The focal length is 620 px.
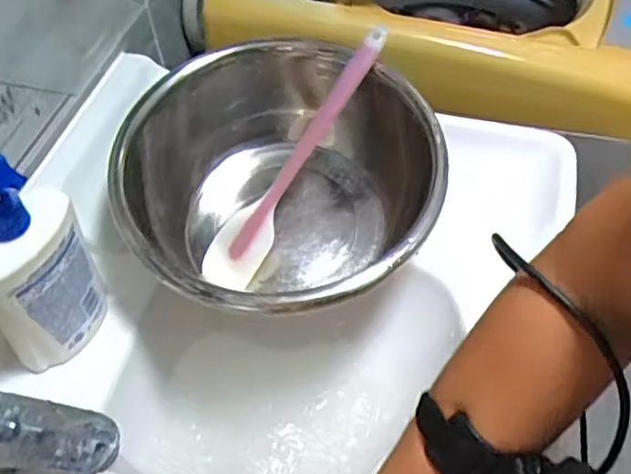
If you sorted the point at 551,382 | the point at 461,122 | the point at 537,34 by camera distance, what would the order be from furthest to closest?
1. the point at 537,34
2. the point at 461,122
3. the point at 551,382

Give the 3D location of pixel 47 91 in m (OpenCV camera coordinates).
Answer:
(-0.243, -0.132, 0.562)

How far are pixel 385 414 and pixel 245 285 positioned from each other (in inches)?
6.77

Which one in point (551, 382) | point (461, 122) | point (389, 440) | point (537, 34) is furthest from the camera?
point (537, 34)

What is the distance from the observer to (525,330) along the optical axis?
0.35 m

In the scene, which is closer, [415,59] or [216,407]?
[216,407]

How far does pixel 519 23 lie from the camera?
1.08 metres

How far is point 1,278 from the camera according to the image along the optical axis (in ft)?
1.34

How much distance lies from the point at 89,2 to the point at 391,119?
31.5 centimetres

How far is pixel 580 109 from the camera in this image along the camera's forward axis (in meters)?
0.66

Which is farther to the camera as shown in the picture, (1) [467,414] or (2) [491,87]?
(2) [491,87]

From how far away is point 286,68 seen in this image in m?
0.55

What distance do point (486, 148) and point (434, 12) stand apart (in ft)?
2.07

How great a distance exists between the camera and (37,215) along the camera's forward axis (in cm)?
44.4

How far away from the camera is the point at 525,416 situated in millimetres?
347

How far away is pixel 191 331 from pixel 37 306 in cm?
18.8

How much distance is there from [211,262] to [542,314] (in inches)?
12.41

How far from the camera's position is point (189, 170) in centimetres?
55.3

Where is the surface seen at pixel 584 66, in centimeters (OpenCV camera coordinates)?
(27.7, -17.6, 63.9)

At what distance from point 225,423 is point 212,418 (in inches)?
0.50

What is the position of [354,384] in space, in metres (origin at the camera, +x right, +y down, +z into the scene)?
(0.036, 0.138, 0.579)

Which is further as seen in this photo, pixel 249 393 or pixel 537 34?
pixel 537 34

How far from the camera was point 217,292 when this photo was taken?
0.45 metres
